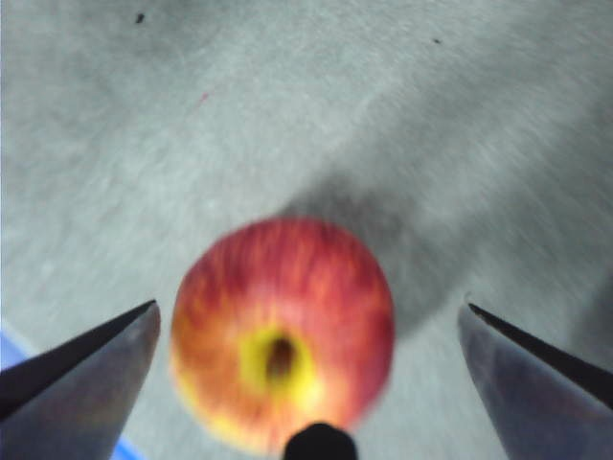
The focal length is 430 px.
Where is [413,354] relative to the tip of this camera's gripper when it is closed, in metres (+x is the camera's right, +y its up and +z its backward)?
(0.042, -0.027, -0.048)

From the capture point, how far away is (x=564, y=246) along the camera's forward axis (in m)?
0.169

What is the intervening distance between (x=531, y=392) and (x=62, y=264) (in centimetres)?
19.6

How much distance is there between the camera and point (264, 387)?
0.123 metres

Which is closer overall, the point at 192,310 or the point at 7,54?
the point at 192,310

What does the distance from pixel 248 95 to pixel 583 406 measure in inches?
6.11

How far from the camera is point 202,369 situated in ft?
0.402

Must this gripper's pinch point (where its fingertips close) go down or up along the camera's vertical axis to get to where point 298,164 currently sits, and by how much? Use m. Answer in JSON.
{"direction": "up", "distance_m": 0.053}

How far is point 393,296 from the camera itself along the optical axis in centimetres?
18.1

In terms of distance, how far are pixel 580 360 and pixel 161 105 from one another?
17.5cm

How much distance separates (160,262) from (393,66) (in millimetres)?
129

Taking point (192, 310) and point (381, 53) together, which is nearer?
point (192, 310)

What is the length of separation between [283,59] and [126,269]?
115mm

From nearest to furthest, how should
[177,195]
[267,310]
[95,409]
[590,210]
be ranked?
[95,409] < [267,310] < [590,210] < [177,195]

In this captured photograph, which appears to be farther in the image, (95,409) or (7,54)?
(7,54)

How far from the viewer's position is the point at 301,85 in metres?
0.178

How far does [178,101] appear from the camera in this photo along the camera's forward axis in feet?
0.610

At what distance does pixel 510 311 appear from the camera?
174mm

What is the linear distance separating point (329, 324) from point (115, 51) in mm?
154

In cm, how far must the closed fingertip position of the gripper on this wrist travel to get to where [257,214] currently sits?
6.5

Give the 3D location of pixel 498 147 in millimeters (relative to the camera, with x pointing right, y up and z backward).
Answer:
(72, 32, -169)

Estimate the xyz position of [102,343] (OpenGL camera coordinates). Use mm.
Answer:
(-48, -26, -99)

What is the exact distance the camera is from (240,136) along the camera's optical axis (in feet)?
0.600

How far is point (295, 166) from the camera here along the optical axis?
0.593ft

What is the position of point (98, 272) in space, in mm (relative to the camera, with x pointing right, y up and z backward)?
(-99, -20, -199)

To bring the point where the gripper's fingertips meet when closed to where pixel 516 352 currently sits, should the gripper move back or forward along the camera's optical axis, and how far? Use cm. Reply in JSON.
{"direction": "back", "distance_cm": 3.1}

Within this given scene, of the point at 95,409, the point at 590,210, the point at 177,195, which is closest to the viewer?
the point at 95,409
